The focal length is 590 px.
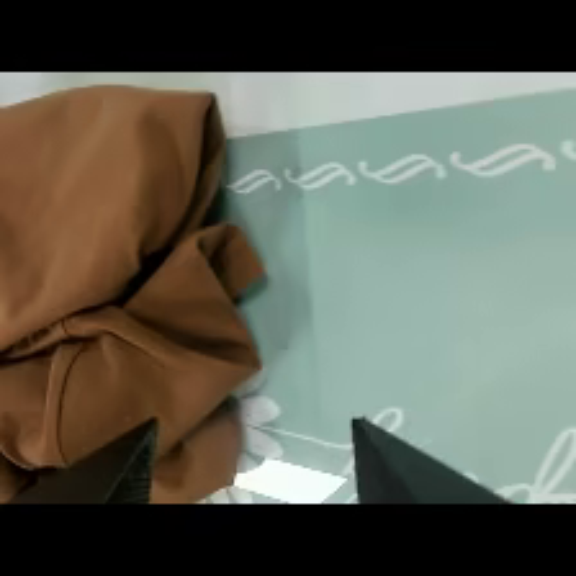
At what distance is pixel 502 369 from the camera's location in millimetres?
217

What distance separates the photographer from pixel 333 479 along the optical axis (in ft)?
0.909

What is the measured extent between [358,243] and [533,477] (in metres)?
0.111

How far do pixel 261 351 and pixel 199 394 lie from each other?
0.044 m

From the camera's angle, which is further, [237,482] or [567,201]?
[237,482]

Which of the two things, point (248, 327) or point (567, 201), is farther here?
point (248, 327)

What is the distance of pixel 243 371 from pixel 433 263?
0.305 ft

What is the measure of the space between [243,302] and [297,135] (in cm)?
8.4

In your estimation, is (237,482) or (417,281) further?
(237,482)

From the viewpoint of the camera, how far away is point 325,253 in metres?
0.251

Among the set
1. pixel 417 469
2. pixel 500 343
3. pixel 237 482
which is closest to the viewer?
pixel 417 469

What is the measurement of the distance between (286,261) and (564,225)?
4.40 inches

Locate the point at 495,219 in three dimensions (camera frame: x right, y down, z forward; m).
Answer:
(0.085, -0.035, 0.206)

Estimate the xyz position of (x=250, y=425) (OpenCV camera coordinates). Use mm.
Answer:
(0, 55, 304)

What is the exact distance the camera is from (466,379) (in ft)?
0.744

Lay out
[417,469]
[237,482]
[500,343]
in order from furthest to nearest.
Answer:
1. [237,482]
2. [500,343]
3. [417,469]

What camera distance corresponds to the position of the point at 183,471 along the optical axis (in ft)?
0.908

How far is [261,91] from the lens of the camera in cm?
25.3

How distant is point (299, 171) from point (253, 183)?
0.083 ft

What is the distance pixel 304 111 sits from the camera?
0.242 metres

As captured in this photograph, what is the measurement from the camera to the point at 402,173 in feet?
0.726

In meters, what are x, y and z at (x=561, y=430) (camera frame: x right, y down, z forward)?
(0.111, 0.039, 0.211)

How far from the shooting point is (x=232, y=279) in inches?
10.60
